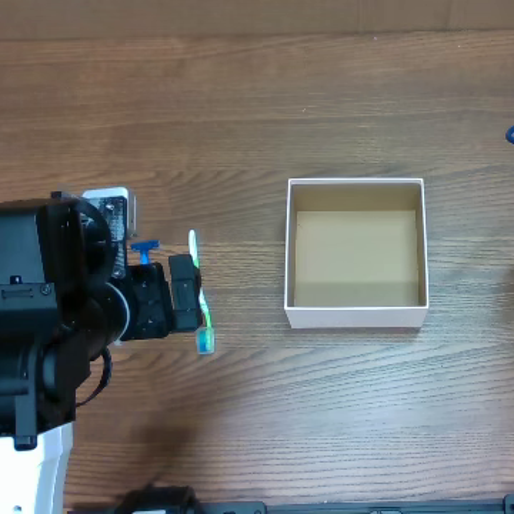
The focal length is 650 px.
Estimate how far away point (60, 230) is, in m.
0.446
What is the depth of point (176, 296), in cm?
57.0
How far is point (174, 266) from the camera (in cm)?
57.1
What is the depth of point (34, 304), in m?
0.429
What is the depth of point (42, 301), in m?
0.429
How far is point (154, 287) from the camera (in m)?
0.548
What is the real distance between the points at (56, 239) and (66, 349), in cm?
8.4
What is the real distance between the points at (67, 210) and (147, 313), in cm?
13.3
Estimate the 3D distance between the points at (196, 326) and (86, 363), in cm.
14.5
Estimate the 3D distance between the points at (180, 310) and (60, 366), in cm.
18.0
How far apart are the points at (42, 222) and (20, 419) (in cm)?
12.9
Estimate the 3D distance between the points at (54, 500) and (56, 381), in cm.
7.7
